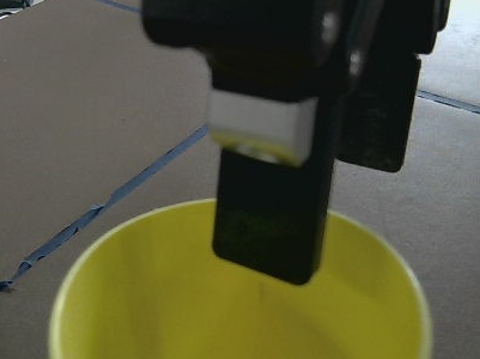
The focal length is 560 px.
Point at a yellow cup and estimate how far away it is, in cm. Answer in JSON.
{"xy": [151, 310], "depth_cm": 13.1}
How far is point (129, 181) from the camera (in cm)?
44.1
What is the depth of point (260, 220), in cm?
12.9
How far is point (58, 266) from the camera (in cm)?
37.4
